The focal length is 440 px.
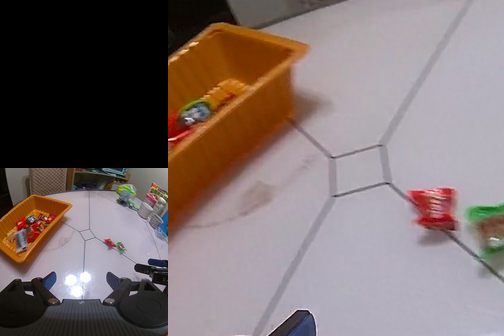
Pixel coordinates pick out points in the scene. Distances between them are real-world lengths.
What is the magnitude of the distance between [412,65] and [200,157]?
0.23 m

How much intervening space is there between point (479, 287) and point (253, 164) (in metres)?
0.25

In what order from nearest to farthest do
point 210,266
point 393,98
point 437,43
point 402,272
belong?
point 402,272, point 210,266, point 393,98, point 437,43

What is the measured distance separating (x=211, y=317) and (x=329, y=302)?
0.317 feet

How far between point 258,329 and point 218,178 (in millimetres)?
177

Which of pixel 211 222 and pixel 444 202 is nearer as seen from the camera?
pixel 444 202

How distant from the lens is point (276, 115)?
1.432 feet

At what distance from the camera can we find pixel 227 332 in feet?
0.98

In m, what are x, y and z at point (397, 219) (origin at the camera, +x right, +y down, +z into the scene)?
(0.044, 0.037, 0.315)

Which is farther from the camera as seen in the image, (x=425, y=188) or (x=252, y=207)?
(x=252, y=207)

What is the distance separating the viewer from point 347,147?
39.0 centimetres

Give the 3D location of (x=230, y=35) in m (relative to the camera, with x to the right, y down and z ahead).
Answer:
(-0.130, -0.159, 0.509)

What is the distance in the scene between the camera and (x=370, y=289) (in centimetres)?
28.3

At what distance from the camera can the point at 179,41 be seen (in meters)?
3.05

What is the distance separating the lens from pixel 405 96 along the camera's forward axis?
1.359ft

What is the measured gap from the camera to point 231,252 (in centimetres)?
35.1

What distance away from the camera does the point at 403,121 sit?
0.39m

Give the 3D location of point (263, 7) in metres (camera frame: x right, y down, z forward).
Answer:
(-0.269, -0.566, 1.493)

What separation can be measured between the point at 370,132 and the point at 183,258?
0.20 meters

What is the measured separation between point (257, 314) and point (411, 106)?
0.736ft

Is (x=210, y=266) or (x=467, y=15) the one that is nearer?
(x=210, y=266)

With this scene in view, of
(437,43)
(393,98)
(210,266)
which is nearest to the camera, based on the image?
(210,266)

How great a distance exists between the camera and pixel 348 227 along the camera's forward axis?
0.33 meters
